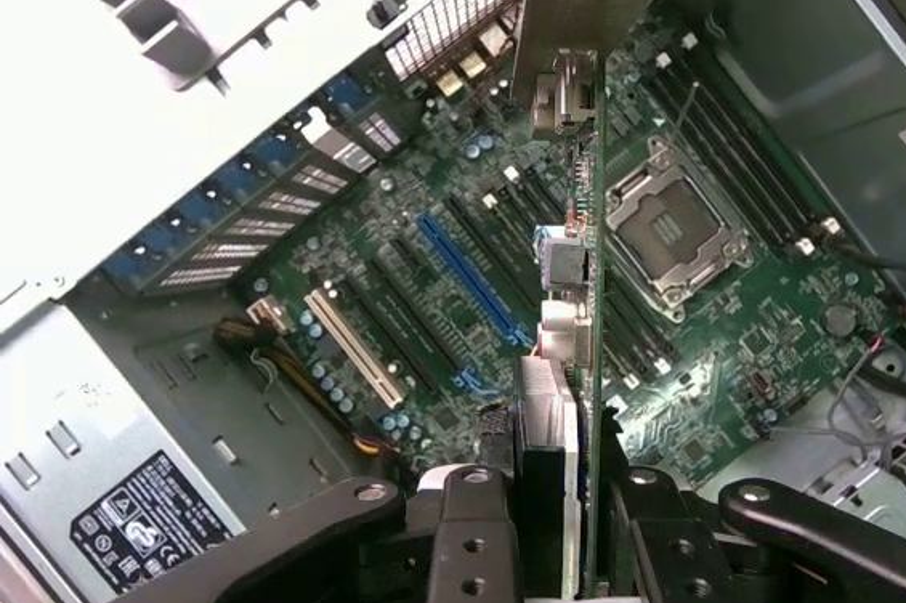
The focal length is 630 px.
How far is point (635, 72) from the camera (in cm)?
39.2
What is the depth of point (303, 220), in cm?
38.6
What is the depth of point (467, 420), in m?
0.39
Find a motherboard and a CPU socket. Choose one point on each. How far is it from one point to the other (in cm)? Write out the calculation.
Motherboard: at (404, 295), depth: about 38.6 cm
CPU socket: at (679, 233), depth: about 39.6 cm
Gap across the image: about 17.4 cm
Depth gap = 39.6 - 38.6 = 1.0 cm
Distance = sqrt(gap across the image^2 + depth gap^2) = sqrt(17.4^2 + 1.0^2) = 17.4 cm
